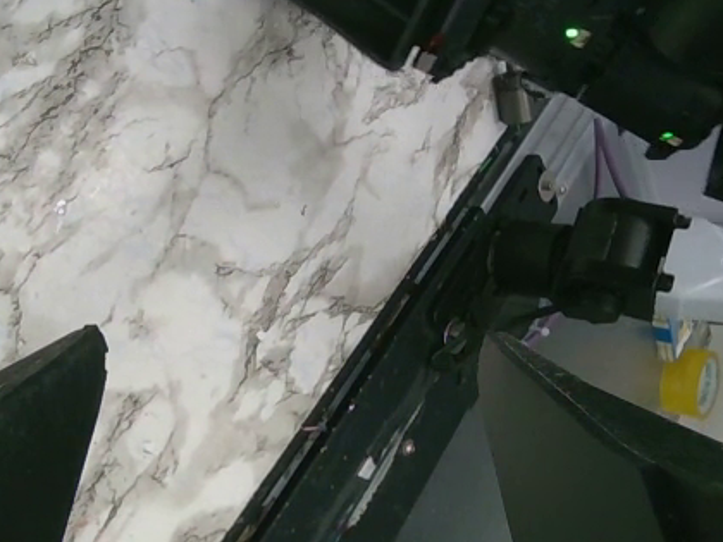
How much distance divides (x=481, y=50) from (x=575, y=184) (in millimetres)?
409

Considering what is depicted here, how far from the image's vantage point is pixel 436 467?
568mm

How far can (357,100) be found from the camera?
0.454m

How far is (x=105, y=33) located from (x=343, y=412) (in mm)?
292

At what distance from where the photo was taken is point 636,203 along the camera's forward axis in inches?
19.35

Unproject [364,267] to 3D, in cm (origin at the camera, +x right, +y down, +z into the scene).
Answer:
(0.1, -0.3, 47.8)

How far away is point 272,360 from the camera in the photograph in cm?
42.4

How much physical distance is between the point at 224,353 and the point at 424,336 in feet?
0.631

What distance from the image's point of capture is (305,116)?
421 mm

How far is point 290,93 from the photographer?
1.347ft

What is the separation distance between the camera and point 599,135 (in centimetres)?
71.5

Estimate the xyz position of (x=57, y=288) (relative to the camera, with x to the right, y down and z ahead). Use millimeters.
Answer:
(-147, 8, 317)

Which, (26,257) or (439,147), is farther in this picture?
(439,147)

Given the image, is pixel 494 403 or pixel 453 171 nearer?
pixel 494 403

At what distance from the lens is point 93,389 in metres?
0.140

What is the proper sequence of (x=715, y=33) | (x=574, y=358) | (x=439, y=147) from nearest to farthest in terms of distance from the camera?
1. (x=715, y=33)
2. (x=439, y=147)
3. (x=574, y=358)

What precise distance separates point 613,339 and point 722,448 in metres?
0.752

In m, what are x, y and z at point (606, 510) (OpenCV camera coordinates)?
(0.030, 0.030, 0.086)

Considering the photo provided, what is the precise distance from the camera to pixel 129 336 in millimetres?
349

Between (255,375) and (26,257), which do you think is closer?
(26,257)

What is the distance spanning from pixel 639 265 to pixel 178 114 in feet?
1.058

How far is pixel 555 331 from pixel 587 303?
19.8cm

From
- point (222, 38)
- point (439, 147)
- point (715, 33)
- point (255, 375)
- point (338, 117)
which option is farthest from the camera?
point (439, 147)
